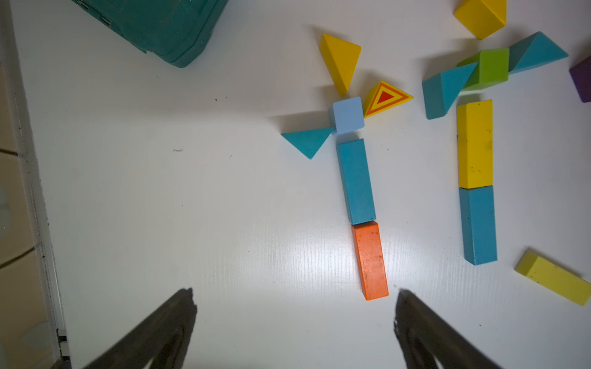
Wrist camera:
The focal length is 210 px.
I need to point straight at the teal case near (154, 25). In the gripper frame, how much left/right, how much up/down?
12.1 cm left, 12.2 cm up
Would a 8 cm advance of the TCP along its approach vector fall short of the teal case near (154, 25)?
yes
